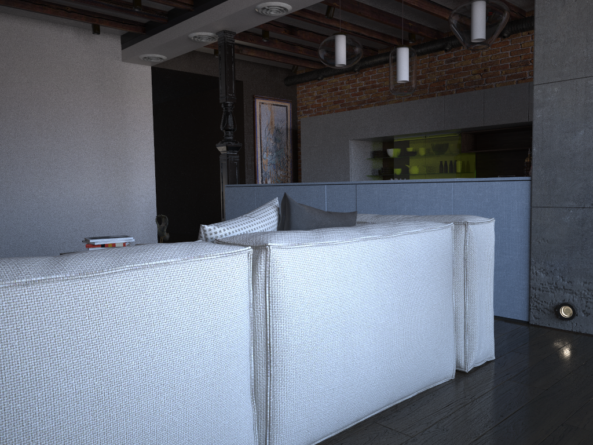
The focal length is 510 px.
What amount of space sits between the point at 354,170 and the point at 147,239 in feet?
9.54

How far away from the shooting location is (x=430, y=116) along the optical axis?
5916 millimetres

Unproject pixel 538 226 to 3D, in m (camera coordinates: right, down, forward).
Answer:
(1.35, 0.00, 2.86)

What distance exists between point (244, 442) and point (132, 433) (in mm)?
363

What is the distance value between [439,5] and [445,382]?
459cm

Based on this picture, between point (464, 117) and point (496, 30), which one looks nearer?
point (496, 30)

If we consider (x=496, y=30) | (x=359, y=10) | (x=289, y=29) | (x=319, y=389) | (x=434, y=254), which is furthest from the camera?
(x=289, y=29)

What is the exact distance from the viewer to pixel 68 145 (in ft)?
19.8

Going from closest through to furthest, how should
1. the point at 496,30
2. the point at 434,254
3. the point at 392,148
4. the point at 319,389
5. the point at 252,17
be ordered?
1. the point at 319,389
2. the point at 434,254
3. the point at 496,30
4. the point at 252,17
5. the point at 392,148

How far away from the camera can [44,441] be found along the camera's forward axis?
38.9 inches

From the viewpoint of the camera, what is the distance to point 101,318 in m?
1.09

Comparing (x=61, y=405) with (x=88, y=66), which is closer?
(x=61, y=405)

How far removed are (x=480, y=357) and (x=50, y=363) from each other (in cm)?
181

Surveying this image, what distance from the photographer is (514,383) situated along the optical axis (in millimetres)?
2069

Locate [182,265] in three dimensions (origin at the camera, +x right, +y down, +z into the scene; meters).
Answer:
(-0.28, 0.10, 1.25)

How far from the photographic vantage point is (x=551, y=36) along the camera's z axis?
2.75 m

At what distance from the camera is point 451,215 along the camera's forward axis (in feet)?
7.50

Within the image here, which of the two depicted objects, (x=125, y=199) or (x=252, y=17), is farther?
(x=125, y=199)

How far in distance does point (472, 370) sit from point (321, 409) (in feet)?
3.18

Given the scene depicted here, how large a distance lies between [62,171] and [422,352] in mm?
5333

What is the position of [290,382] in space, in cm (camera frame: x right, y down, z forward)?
(-2, 45, 147)

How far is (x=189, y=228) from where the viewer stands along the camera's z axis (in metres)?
9.14

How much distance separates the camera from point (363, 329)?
5.41 feet
